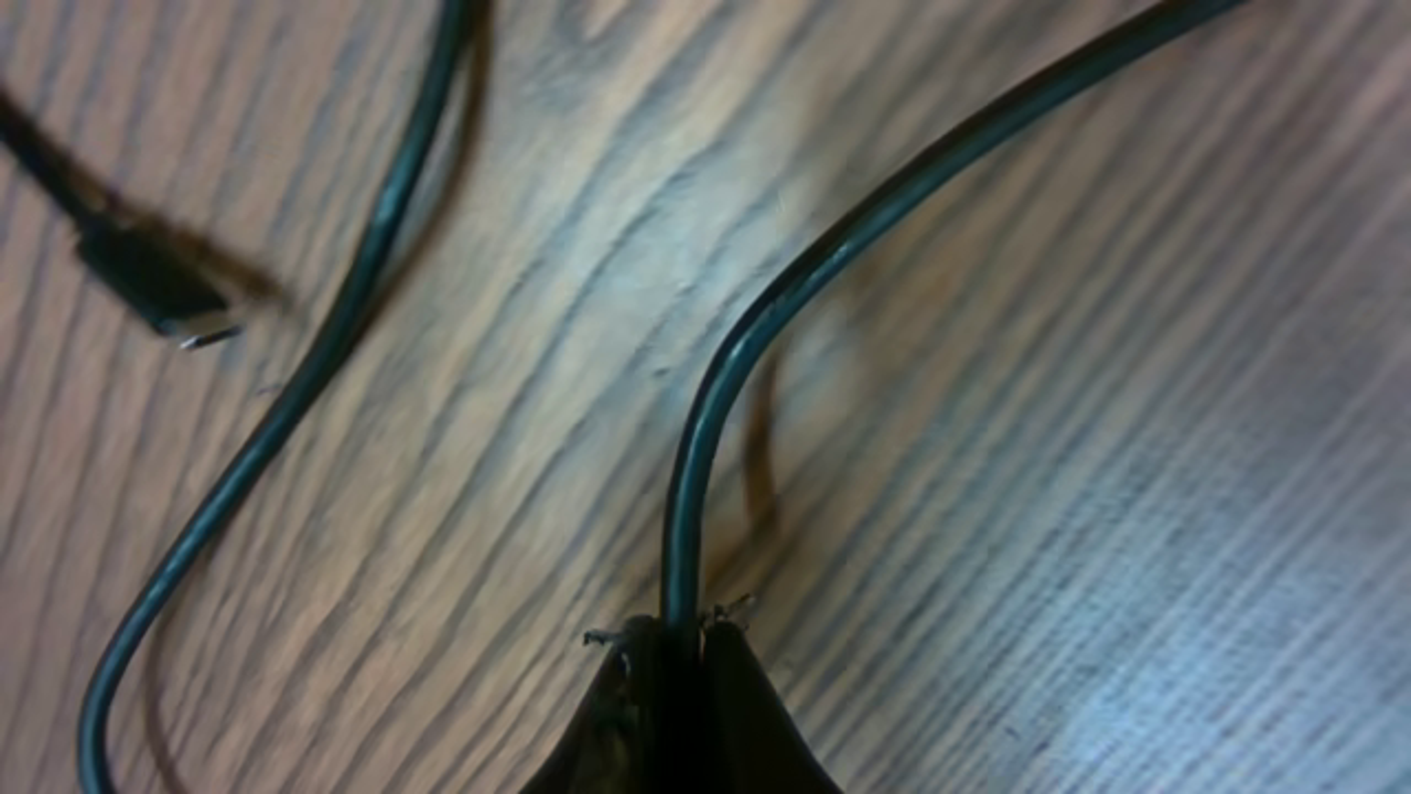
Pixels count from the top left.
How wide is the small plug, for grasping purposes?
That'd be about 12 millimeters.
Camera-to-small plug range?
The camera is 121 millimeters from the small plug.
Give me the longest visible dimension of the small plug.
Approximately 30 millimeters.
